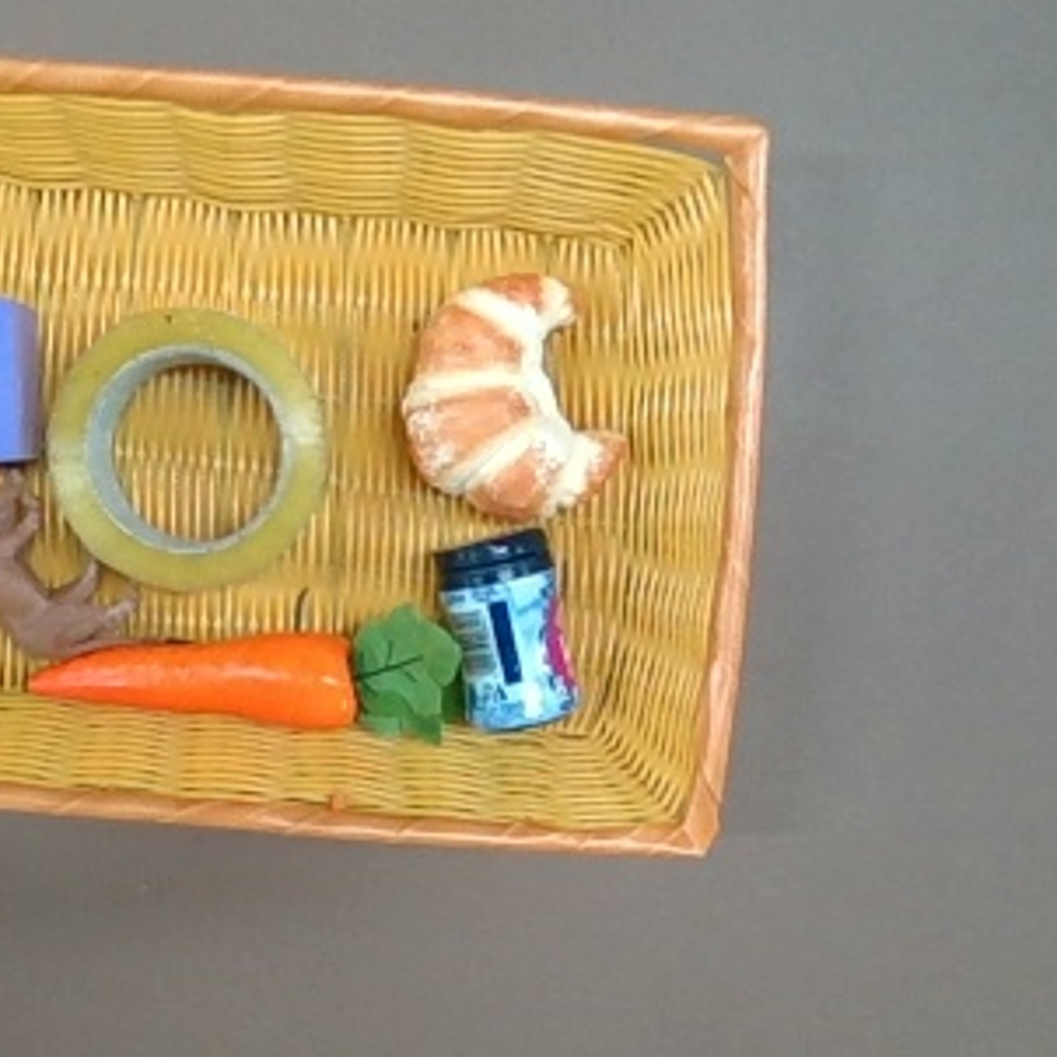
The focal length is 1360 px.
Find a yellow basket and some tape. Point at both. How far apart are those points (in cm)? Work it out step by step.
Yellow basket: at (96, 194), depth ≈ 56.3 cm
Tape: at (155, 341), depth ≈ 53.2 cm
Difference in the image plane ≈ 7.5 cm
Depth difference = 56.3 - 53.2 = 3.1 cm
Straight-line distance = sqrt(difference in the image plane^2 + depth difference^2) = sqrt(7.5^2 + 3.1^2) = 8.1 cm
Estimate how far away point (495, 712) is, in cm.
55.5
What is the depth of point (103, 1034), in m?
0.63
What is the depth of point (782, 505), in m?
0.58
